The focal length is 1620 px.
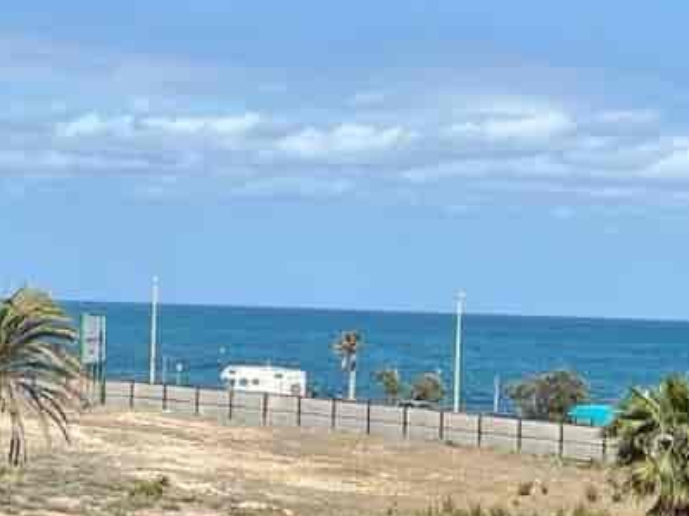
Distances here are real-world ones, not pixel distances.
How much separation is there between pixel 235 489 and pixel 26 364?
2197 cm

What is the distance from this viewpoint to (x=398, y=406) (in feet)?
260

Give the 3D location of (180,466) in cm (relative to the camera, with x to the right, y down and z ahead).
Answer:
(-623, 794, 6148)

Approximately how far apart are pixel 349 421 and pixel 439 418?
522 cm

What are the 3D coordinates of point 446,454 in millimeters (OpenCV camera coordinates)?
(4425, 8550, 70121)

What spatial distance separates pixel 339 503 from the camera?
174ft

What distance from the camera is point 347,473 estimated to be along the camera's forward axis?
6234 centimetres

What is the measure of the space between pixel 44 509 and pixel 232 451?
1997 centimetres

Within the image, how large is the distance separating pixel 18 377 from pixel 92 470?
85.1 feet

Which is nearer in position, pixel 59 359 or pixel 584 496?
pixel 59 359

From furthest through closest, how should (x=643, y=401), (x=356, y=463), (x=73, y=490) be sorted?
(x=356, y=463), (x=73, y=490), (x=643, y=401)

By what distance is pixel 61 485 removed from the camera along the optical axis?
54535 mm

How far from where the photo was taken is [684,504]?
3297cm

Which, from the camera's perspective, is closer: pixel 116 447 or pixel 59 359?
pixel 59 359

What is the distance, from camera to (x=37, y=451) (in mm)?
64954

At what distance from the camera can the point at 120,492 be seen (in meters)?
53.2

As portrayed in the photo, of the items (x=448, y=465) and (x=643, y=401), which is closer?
(x=643, y=401)

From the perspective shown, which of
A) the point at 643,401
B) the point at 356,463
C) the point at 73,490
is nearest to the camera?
the point at 643,401

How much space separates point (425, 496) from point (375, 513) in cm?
551

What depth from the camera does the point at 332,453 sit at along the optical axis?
229ft

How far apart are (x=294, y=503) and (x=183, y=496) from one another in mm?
3610

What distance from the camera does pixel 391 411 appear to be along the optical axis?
7699 cm

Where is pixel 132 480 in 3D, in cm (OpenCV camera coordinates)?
(-740, 776, 5638)
